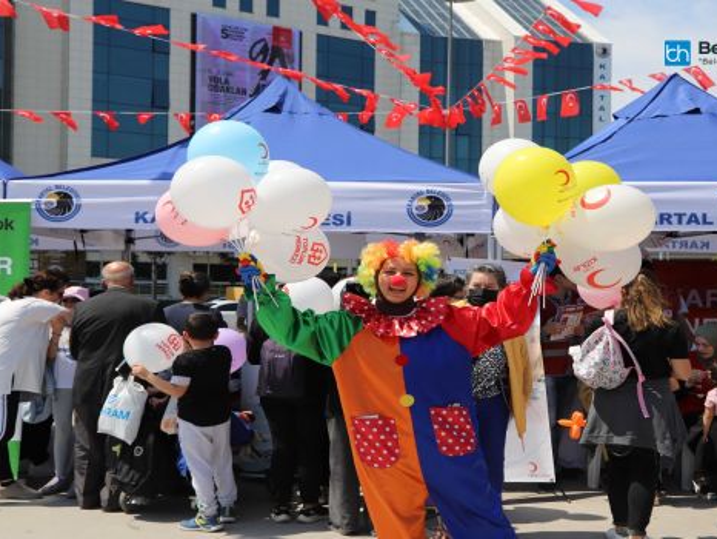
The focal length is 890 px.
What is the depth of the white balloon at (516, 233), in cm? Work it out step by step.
Edges: (494, 213), (546, 239)
Actual span ≈ 27.4 cm
Apparent span = sqrt((546 - 494)^2 + (239 - 213)^2) = 58 px
Distance from the camera = focal length * actual span / apparent span = 890 * 27.4 / 58 = 420.4 cm
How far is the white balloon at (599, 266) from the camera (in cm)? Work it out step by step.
Edges: (559, 264), (641, 267)
Actual span ≈ 35.8 cm
Apparent span = sqrt((641 - 559)^2 + (267 - 264)^2) = 82 px
Distance from the camera = focal length * actual span / apparent span = 890 * 35.8 / 82 = 388.6 cm
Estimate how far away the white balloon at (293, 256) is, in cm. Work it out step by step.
Edges: (248, 251), (330, 248)
Actual span ≈ 34.2 cm
Apparent span = sqrt((330 - 248)^2 + (251 - 248)^2) = 82 px
Distance from the camera = focal length * actual span / apparent span = 890 * 34.2 / 82 = 371.2 cm
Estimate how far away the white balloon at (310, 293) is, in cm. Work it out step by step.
Edges: (284, 291), (333, 291)
Actual span ≈ 26.7 cm
Apparent span = 333 - 284 = 49 px
Distance from the camera = focal length * actual span / apparent span = 890 * 26.7 / 49 = 485.0 cm
